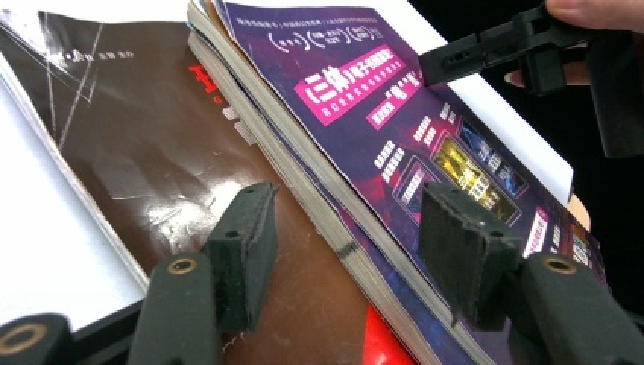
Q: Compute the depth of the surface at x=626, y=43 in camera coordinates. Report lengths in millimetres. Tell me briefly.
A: The surface at x=626, y=43 sits 196 mm from the camera.
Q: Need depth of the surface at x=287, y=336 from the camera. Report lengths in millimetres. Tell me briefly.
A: The surface at x=287, y=336 is at a depth of 113 mm.
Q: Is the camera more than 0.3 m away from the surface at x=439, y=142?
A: No
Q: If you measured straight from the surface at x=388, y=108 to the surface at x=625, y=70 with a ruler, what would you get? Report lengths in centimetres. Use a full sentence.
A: In the real scene, the surface at x=388, y=108 and the surface at x=625, y=70 are separated by 14.8 cm, point to point.
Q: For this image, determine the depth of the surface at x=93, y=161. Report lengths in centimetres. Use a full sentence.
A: The estimated depth of the surface at x=93, y=161 from the camera is 11.0 cm.
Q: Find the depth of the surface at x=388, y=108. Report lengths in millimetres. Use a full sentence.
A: The surface at x=388, y=108 appears at a camera distance of 198 mm.
